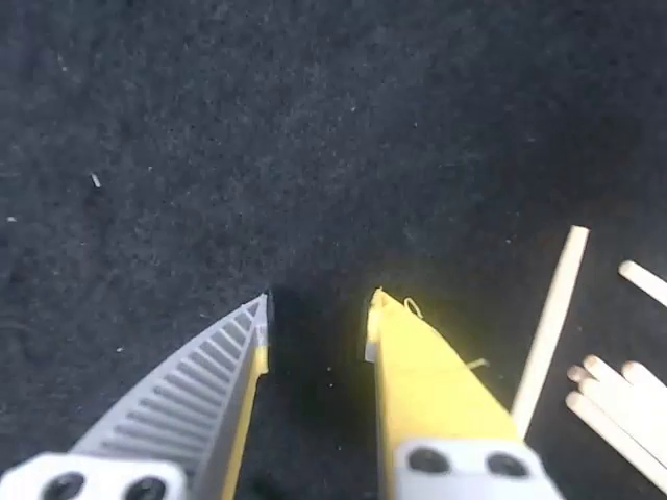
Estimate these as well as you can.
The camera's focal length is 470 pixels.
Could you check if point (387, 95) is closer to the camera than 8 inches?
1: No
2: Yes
2

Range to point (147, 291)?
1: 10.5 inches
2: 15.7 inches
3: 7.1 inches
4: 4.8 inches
4

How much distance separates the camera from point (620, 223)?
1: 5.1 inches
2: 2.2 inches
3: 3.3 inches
1

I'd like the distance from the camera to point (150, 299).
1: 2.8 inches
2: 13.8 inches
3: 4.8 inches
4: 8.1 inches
3

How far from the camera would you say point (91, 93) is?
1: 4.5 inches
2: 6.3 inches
1

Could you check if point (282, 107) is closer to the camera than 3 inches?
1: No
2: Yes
1

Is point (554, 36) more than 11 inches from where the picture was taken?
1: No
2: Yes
1

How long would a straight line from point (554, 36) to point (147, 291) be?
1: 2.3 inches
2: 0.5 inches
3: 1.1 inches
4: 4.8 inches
4

